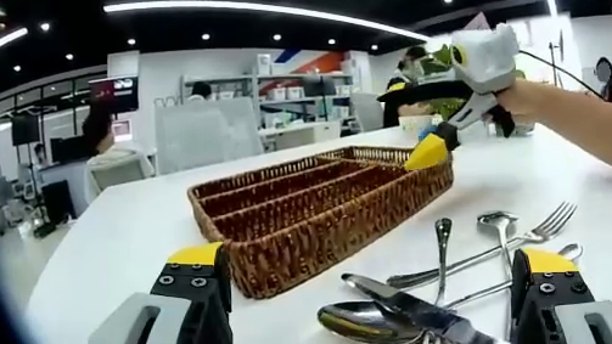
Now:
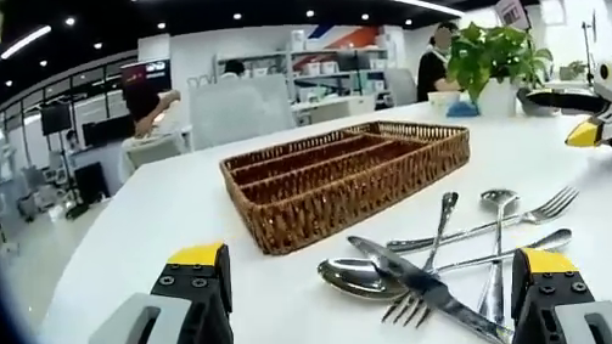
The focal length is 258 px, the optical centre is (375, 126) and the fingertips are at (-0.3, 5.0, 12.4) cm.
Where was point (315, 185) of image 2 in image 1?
[295, 216]
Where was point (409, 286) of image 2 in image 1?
[425, 326]
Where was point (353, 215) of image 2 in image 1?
[342, 249]
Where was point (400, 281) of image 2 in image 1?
[414, 321]
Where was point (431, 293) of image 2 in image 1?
[452, 331]
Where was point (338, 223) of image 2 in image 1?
[327, 258]
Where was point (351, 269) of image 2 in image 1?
[353, 313]
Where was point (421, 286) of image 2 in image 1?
[439, 324]
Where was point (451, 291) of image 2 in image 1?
[474, 325]
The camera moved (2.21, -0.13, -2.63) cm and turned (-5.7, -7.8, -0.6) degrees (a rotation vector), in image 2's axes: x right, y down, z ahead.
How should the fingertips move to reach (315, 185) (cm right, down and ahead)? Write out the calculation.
Same point in image 1: (295, 216)
Lens distortion: too large to triangulate
Depth ≈ 32.0 cm
Right of the camera ≈ -7.7 cm
Down from the camera ≈ 7.7 cm
From the fingertips = (right, down, depth) − fingertips = (-7.7, 7.7, 32.0) − (-0.3, 5.0, 12.4) = (-7.4, 2.7, 19.6) cm
Between the fingers? no
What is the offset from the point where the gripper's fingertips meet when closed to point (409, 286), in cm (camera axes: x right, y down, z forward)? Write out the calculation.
Same point in image 1: (425, 326)
Lens distortion: too large to triangulate
Depth ≈ 14.3 cm
Right of the camera ≈ 2.2 cm
Down from the camera ≈ 10.4 cm
From the fingertips = (right, down, depth) − fingertips = (2.2, 10.4, 14.3) − (-0.3, 5.0, 12.4) = (2.5, 5.4, 1.9) cm
Between the fingers? no
